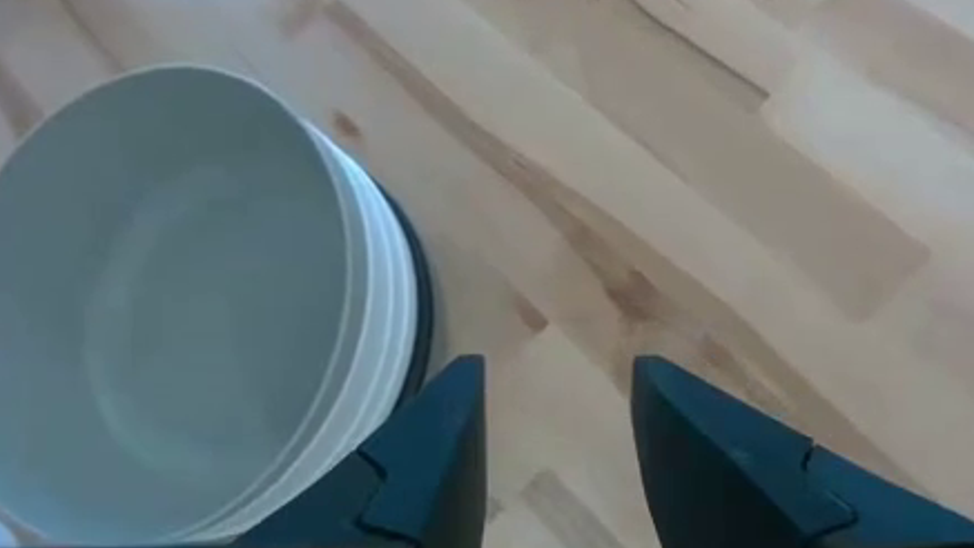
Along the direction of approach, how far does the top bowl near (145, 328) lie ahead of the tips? 17.5 cm
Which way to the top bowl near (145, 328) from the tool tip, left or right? Left
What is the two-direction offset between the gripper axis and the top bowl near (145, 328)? Left: 16.1 cm, then down: 7.6 cm
